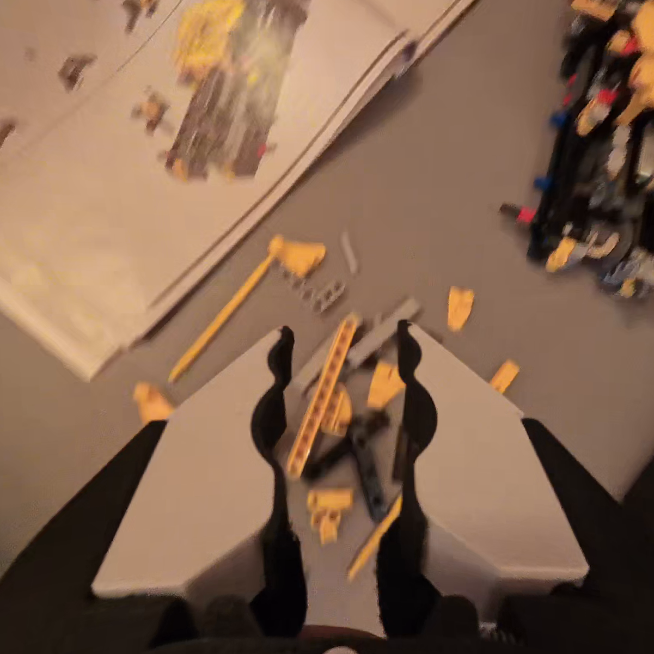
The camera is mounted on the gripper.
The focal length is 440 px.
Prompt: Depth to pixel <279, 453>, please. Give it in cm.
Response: 22.4

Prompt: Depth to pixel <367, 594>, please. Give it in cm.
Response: 21.0

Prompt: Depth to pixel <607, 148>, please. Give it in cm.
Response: 26.5

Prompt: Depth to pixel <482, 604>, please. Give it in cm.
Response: 6.0

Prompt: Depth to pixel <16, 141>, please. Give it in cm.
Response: 25.5

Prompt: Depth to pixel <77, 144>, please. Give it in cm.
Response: 25.8

